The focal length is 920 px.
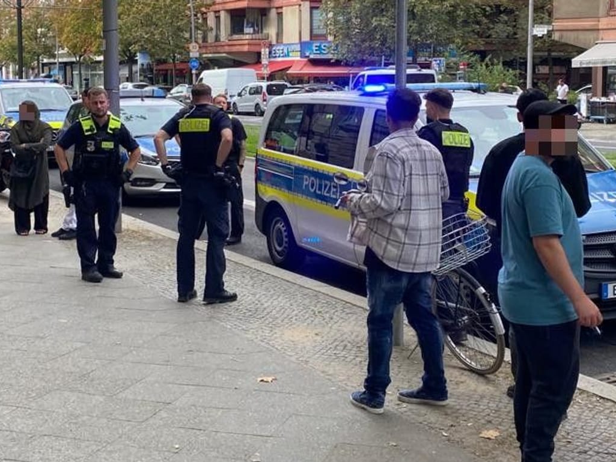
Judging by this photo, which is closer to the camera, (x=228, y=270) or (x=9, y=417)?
(x=9, y=417)

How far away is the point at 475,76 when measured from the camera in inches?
1659

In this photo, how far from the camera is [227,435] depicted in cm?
472

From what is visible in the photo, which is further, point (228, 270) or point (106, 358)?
point (228, 270)

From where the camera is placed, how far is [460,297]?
20.2ft

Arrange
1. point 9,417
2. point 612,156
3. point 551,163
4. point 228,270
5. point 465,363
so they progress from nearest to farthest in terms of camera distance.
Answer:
point 551,163 → point 9,417 → point 465,363 → point 228,270 → point 612,156

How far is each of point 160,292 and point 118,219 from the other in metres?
3.05

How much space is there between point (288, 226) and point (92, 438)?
4.80 m

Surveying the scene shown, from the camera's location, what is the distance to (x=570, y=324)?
391 cm

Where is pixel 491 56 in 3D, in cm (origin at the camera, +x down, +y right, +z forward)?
(-1078, 1137, 5713)

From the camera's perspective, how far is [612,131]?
3240 cm

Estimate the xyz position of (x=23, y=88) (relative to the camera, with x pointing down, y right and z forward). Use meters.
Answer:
(-3.17, -6.33, 20.48)

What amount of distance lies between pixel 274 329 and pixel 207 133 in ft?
5.47

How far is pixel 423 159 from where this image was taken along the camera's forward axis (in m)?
4.93

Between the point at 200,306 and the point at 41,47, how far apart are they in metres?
72.8

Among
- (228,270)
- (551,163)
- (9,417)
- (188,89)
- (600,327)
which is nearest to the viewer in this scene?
(551,163)

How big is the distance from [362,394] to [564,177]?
1.72 meters

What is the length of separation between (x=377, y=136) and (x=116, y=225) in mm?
4199

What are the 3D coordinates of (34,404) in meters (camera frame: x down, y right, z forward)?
(0.97, -1.52, 5.12)

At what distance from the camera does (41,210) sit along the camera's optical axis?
11.0m

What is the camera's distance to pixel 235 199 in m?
7.87

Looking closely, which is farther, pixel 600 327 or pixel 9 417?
pixel 600 327

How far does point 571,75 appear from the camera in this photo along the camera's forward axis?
57981mm
